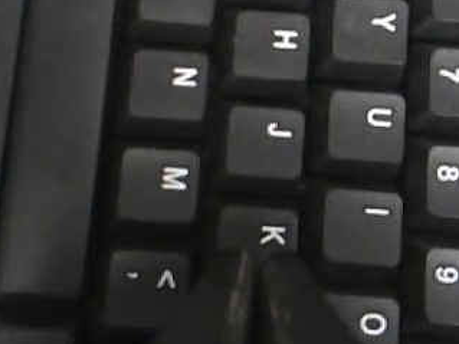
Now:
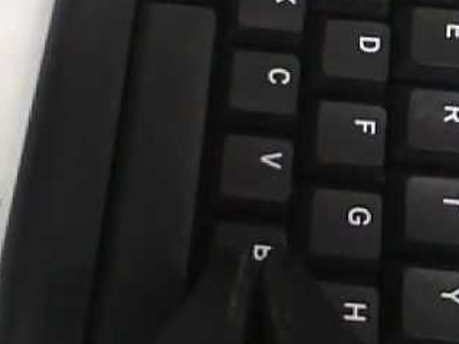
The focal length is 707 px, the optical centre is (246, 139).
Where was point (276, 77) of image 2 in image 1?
out of view
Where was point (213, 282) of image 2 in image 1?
on the gripper
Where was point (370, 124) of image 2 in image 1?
out of view
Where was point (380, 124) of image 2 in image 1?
out of view
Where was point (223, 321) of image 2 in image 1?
on the gripper
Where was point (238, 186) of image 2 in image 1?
out of view
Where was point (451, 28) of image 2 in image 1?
out of view
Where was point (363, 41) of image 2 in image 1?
out of view
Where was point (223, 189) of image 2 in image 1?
out of view
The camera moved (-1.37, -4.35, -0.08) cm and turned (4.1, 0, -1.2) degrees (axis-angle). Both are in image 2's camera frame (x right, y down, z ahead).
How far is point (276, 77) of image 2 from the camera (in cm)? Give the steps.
Match in image 1: out of view, so can't triangulate
Estimated depth ≈ 15.3 cm
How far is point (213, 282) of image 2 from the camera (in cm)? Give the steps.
Match in image 1: it moves with the camera, so can't triangulate
Estimated depth ≈ 10.1 cm
